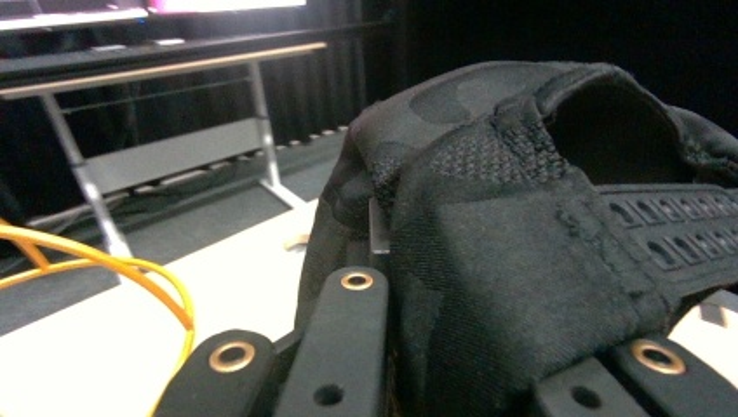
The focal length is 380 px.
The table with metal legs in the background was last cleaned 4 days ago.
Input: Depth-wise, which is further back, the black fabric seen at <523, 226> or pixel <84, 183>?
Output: Pixel <84, 183>
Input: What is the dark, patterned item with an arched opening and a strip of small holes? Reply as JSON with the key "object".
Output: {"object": "cap"}
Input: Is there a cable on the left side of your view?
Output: Yes, there is.
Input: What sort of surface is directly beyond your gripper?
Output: It is a pale, light-coloured tabletop.
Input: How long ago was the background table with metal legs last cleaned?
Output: It was last cleaned 4 days ago.
